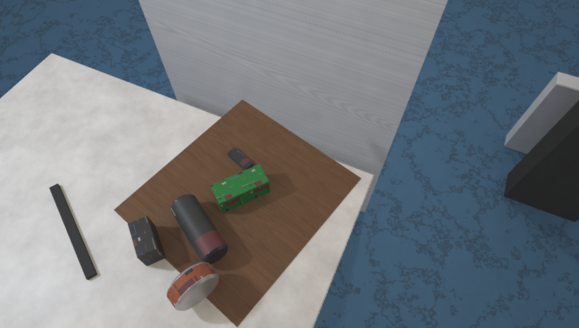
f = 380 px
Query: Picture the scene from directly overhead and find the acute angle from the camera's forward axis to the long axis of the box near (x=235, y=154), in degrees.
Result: 45 deg
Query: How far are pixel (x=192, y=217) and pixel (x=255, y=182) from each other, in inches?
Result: 5.4in
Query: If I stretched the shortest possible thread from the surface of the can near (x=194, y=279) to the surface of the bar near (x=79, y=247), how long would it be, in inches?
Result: 6.3in
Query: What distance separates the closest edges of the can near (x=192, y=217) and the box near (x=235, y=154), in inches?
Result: 4.6in
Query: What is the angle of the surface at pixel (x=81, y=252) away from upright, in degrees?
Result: 89 deg
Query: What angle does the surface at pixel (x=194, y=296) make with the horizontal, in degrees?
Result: 90 deg
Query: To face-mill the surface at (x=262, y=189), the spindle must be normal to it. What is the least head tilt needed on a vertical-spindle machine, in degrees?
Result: 90 deg
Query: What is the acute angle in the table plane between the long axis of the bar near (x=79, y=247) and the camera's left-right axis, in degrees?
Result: 55 deg
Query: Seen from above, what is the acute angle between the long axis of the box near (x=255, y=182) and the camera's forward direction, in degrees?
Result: 63 deg
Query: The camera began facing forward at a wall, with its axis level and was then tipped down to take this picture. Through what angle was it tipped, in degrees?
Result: 58 deg
